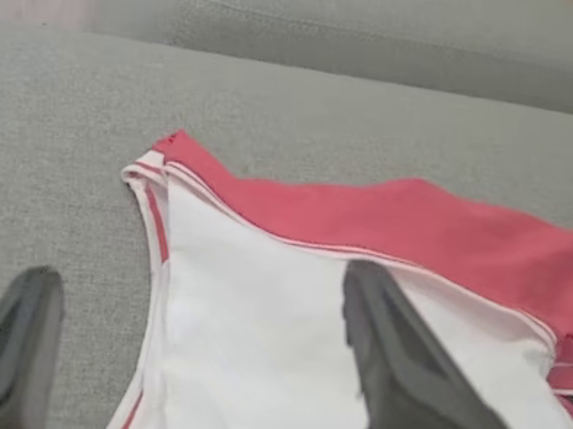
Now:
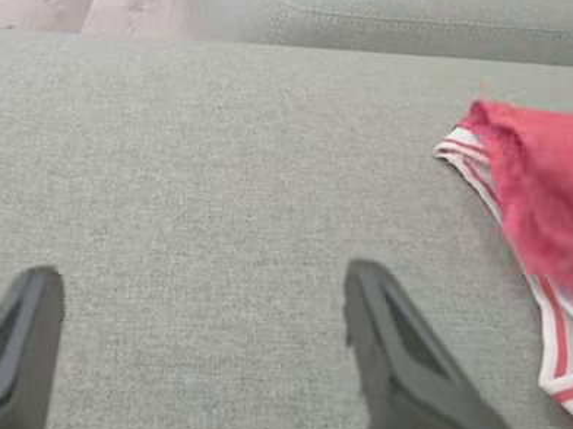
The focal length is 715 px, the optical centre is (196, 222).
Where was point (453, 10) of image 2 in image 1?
[363, 18]
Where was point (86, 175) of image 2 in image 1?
out of view
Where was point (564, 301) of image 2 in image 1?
hidden
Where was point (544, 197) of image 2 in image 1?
moved
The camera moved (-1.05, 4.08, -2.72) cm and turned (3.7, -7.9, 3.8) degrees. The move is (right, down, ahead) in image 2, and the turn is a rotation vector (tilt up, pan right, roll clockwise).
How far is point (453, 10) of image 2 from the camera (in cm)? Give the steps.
Same point in image 1: (363, 18)
Lens distortion: small
Corrected for the turn = (363, 18) rotated by (-3.7, 7.9, -3.8) degrees = (454, 46)
Disparity in y = 46 − 10 = 36 px
Pixels from centre = 46 − 222 = -176 px
Depth = (focal length × move down − pixels from centre × move ahead) / disparity = (715 × 4.08 − (-176) × (-2.72)) / 36 = (2917.2 − 478.72) / 36 = 2438.48 / 36 = 67.7 cm
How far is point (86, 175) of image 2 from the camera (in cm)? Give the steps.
Same point in image 1: out of view, so can't triangulate
Depth ≈ 31.4 cm
